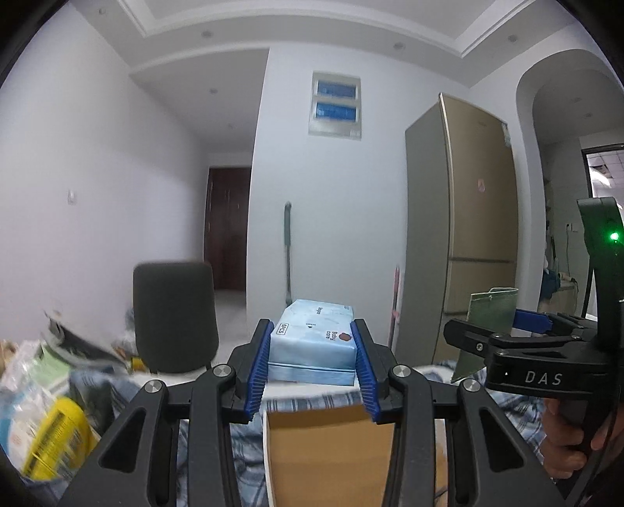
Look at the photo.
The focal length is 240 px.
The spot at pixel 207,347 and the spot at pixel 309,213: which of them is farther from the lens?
The spot at pixel 309,213

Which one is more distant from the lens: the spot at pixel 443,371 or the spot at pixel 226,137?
The spot at pixel 226,137

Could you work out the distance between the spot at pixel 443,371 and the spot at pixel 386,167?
Roughly 1.25 meters

